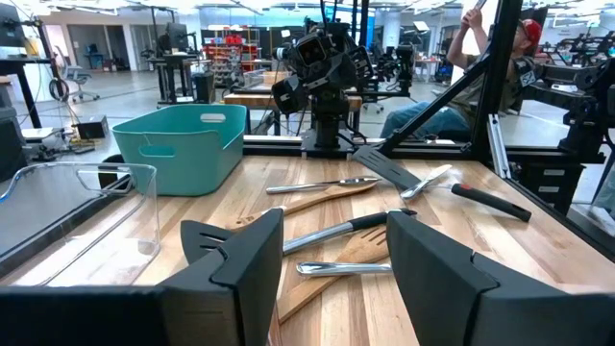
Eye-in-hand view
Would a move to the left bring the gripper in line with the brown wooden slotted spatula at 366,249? No.
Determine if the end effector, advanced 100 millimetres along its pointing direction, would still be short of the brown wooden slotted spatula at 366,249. Yes.
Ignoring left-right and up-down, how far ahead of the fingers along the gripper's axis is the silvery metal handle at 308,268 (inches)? Something like 7.8 inches.
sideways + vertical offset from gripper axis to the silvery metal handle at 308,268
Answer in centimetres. It's 1.2 centimetres left and 16.3 centimetres down in the gripper's frame.
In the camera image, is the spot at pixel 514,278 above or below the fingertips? In the camera image, the spot at pixel 514,278 is below the fingertips.
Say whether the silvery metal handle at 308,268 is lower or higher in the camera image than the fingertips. In the camera image, the silvery metal handle at 308,268 appears lower than the fingertips.
